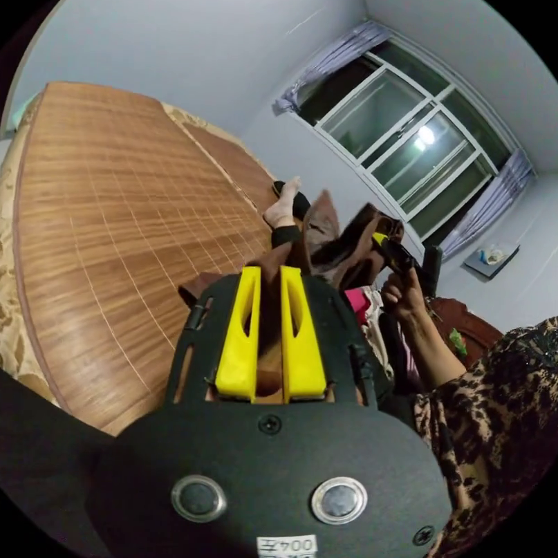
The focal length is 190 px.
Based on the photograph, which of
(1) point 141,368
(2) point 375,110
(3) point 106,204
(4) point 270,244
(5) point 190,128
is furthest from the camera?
(2) point 375,110

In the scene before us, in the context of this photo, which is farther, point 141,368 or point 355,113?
point 355,113

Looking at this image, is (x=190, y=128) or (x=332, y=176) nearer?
(x=190, y=128)

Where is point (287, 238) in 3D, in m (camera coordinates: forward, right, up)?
(0.751, 0.036, 0.159)

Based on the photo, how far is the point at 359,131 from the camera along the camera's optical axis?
80.71 inches

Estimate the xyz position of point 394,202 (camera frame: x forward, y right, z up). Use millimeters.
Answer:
(2128, 1490, 963)

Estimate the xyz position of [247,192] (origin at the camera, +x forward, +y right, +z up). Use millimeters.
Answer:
(928, -161, 442)

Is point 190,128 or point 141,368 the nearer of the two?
point 141,368

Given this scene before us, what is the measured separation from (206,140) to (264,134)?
73.30 inches

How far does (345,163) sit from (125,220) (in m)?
2.610

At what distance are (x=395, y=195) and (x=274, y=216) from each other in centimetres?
216.5

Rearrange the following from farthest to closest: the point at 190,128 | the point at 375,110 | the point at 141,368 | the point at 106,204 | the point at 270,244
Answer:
the point at 375,110 → the point at 190,128 → the point at 270,244 → the point at 106,204 → the point at 141,368

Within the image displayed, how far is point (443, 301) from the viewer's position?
1607 mm

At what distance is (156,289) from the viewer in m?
0.317

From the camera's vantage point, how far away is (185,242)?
442 mm

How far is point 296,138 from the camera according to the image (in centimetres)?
228.3

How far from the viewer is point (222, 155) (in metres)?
1.035

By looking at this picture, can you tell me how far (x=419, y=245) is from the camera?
214.0 centimetres

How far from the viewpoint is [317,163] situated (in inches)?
90.97

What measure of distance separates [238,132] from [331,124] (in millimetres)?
1394

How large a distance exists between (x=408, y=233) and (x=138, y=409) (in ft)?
9.205

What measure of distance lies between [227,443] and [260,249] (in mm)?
665

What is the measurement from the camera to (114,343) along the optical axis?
212 mm
